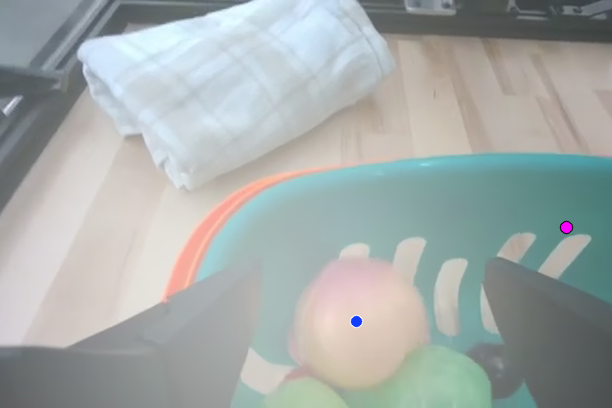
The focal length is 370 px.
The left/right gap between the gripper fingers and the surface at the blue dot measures 0.005 m to the left.
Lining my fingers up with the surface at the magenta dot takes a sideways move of 0.091 m to the right.
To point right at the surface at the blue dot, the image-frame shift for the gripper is down.
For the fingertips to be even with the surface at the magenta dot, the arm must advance 0.057 m.
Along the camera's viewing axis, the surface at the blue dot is 0.138 m out.
